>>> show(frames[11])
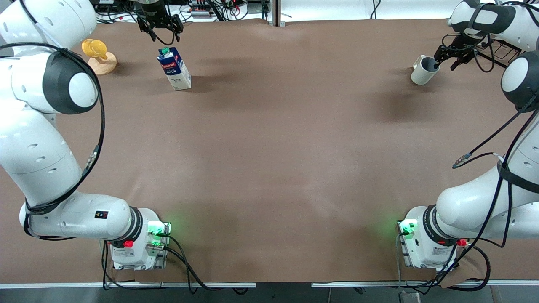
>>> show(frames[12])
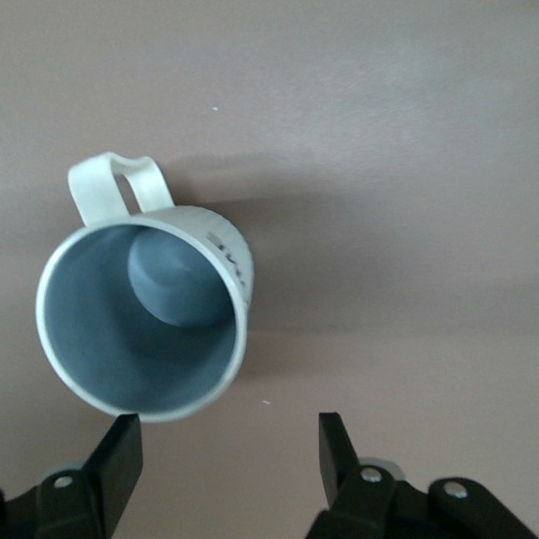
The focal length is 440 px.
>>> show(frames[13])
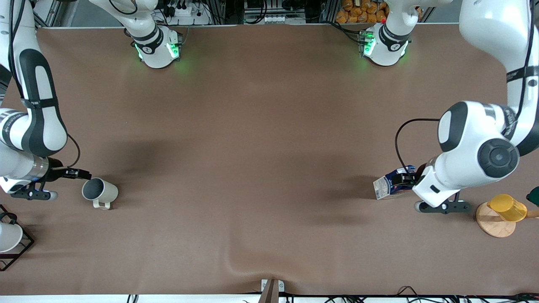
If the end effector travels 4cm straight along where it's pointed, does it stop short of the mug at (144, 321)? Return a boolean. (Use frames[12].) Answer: true
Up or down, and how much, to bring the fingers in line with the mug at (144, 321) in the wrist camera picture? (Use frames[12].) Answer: Shift 1.9cm up to line up.
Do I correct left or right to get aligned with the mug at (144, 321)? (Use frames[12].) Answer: left
